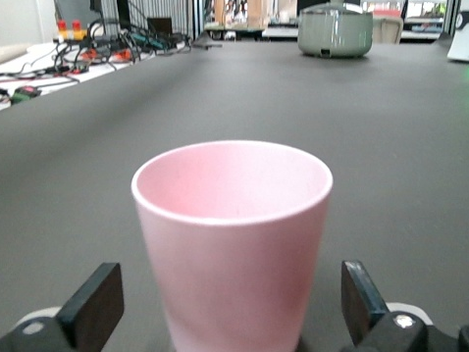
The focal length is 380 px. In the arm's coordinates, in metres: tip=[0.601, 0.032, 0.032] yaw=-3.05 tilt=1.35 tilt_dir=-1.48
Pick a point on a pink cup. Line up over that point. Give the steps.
Pink cup: pixel (232, 211)
Where the gripper would land: (236, 335)
Error right in the image ~ -0.002 m
Error up in the image ~ 0.024 m
Image right, in the arm's axes = (cos(yaw), sin(yaw)) = (cos(-3.05), sin(-3.05)) = (-0.996, -0.091)
Image up, in the arm's axes = (-sin(yaw), cos(yaw)) = (0.091, -0.996)
Move = error right * image right + error up * image up = -0.002 * (-0.996, -0.091) + 0.024 * (0.091, -0.996) = (0.004, -0.024) m
Target = tip + move = (0.601, 0.032) + (0.004, -0.024) = (0.605, 0.008) m
Length of the move = sqrt(0.004**2 + (-0.024)**2) = 0.024 m
Lined up already (within 0.02 m)? 0.024 >= 0.02, so no
